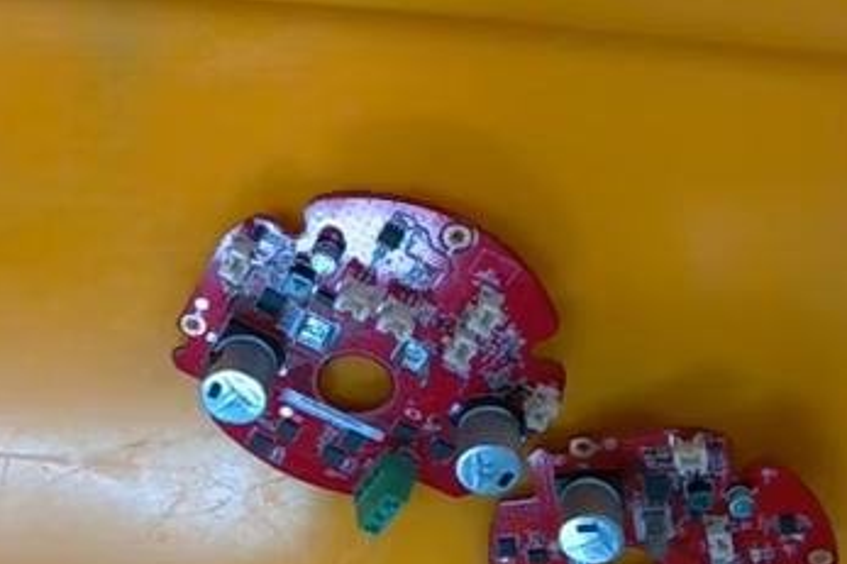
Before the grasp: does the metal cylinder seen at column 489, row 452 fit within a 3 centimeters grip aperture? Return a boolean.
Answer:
true
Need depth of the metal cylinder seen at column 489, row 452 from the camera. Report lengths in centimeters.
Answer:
22.8 centimeters
